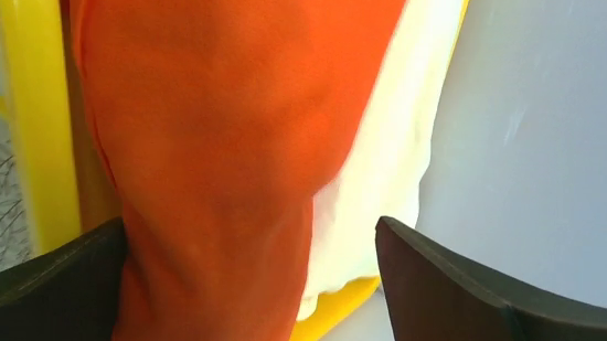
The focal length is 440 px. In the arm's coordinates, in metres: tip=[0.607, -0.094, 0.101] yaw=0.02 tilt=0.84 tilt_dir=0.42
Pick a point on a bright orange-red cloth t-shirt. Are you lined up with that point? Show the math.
Bright orange-red cloth t-shirt: pixel (232, 23)
Going straight down, the gripper lands at: (252, 227)
Offset right in the image ≈ -0.009 m
Offset up in the image ≈ 0.070 m
Image right, in the arm's axes = (cos(yaw), sin(yaw)) = (cos(0.02), sin(0.02)) = (1.000, 0.020)
Image up, in the arm's axes = (-sin(yaw), cos(yaw)) = (-0.020, 1.000)
Move = offset right · image right + offset up · image up = -0.009 · (1.000, 0.020) + 0.070 · (-0.020, 1.000) = (-0.010, 0.070) m
Target = tip + move = (0.607, -0.094) + (-0.010, 0.070) = (0.597, -0.024) m
Distance to move = √((-0.010)² + 0.070²) = 0.071 m
Lined up (within 0.02 m)? 0.071 ≥ 0.02, so no
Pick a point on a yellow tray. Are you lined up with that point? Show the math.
Yellow tray: pixel (41, 95)
Going straight down, the gripper lands at: (252, 227)
Offset right in the image ≈ -0.046 m
Offset up in the image ≈ 0.054 m
Image right, in the arm's axes = (cos(yaw), sin(yaw)) = (cos(0.02), sin(0.02)) = (1.000, 0.020)
Image up, in the arm's axes = (-sin(yaw), cos(yaw)) = (-0.020, 1.000)
Move = offset right · image right + offset up · image up = -0.046 · (1.000, 0.020) + 0.054 · (-0.020, 1.000) = (-0.047, 0.053) m
Target = tip + move = (0.607, -0.094) + (-0.047, 0.053) = (0.560, -0.041) m
Distance to move = √((-0.047)² + 0.053²) = 0.071 m
Lined up (within 0.02 m)? 0.071 ≥ 0.02, so no
